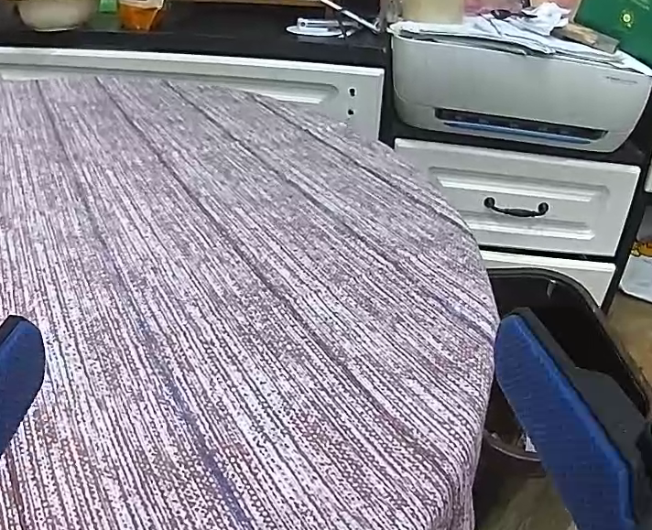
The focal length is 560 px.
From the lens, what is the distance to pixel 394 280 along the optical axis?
1.181 feet

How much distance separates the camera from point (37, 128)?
53.9cm

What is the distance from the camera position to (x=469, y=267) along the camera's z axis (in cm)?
37.5

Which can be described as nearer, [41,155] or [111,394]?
[111,394]

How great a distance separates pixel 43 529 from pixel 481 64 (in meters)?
0.759

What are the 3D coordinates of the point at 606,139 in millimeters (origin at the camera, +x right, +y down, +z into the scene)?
(453, -180, 806)

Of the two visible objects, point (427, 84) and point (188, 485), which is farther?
point (427, 84)

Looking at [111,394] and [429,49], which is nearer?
[111,394]

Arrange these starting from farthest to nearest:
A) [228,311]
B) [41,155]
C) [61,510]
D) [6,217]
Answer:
[41,155], [6,217], [228,311], [61,510]

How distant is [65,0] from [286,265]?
0.757 metres

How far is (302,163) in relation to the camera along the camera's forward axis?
50.4 cm

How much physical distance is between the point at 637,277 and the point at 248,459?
3.669 feet

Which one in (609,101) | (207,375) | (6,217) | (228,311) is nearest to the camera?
(207,375)

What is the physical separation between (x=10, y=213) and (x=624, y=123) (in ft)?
2.717

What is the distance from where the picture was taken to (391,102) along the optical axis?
844 millimetres

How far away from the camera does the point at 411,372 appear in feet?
0.946

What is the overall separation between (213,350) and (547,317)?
20.66 inches

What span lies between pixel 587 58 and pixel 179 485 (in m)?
0.775

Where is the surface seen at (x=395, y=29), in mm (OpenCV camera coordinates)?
(108, -344, 780)

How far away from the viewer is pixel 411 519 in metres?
0.213

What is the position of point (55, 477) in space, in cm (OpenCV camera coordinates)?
(-10.9, 9.5, 20.7)

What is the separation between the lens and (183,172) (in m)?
0.470

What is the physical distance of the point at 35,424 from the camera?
229mm
